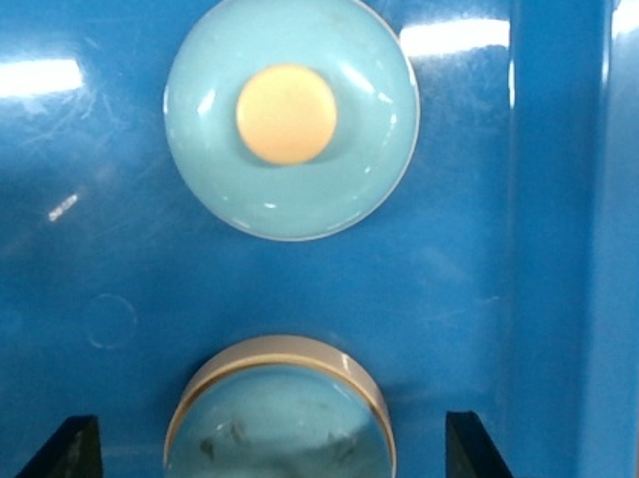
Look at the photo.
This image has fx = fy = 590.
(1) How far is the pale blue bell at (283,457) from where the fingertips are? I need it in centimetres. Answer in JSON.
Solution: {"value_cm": 3}
